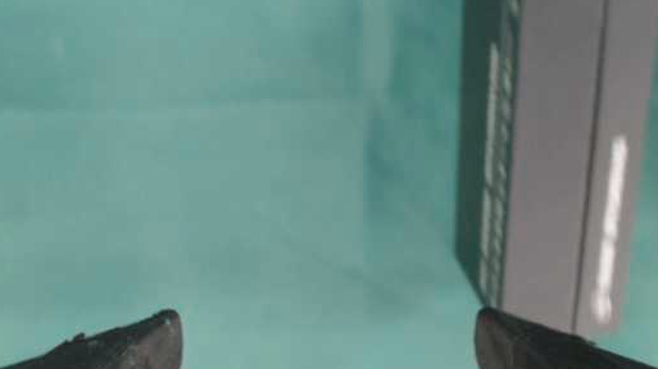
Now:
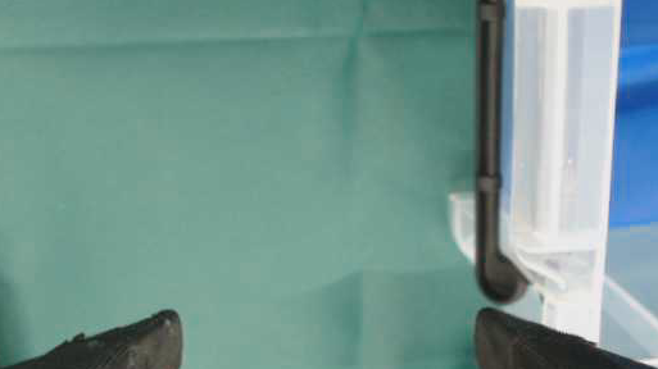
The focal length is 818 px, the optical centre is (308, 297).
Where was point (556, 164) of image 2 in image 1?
out of view
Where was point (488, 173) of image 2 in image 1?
out of view
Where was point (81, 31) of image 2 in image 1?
out of view
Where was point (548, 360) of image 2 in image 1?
on the gripper
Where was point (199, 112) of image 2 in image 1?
out of view
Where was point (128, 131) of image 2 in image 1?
out of view
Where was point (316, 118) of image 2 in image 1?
out of view
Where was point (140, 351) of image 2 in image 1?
on the gripper
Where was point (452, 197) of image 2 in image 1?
out of view
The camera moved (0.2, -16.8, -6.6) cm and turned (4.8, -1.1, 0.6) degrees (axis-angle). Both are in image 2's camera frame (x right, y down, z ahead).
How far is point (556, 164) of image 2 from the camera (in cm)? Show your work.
Match in image 1: out of view, so can't triangulate
Estimated depth ≈ 23.8 cm
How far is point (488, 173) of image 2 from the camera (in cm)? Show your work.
Match in image 1: out of view, so can't triangulate
Estimated depth ≈ 30.1 cm
